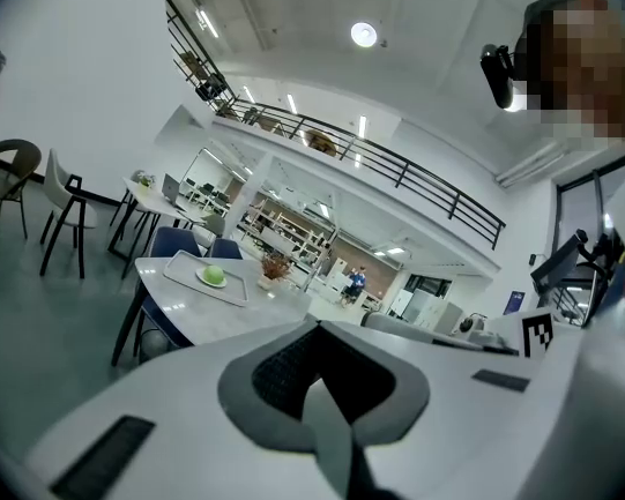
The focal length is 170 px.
The surface at (298,310) is how far from the camera in m? 1.08m
Estimate depth: the surface at (359,192). (in m) 3.13m
If I'm looking through this camera, how far away is the surface at (341,106) in m? 4.63m
Give me the depth of the surface at (376,178). (in m) 3.04m
i need the depth for the surface at (406,179)
(in m) 3.22m
Measured from the camera, is the surface at (474,275) farther than the surface at (358,277)? no
How far is the surface at (376,178) away from the surface at (406,179) in m? 0.78m
Say how far the surface at (474,275) is from the surface at (359,192). (in m) 3.43m
